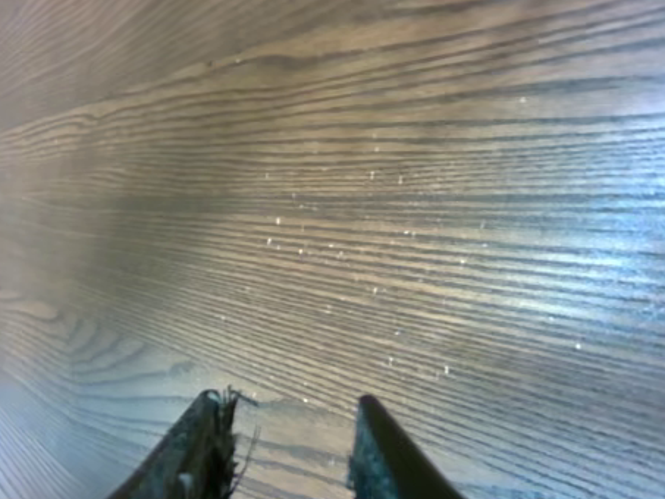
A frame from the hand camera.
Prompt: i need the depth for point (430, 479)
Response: 6.3 centimeters

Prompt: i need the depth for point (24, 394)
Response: 41.5 centimeters

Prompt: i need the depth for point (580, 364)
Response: 14.3 centimeters

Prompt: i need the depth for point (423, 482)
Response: 6.2 centimeters

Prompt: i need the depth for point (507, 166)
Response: 15.7 centimeters

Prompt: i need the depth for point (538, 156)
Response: 15.1 centimeters

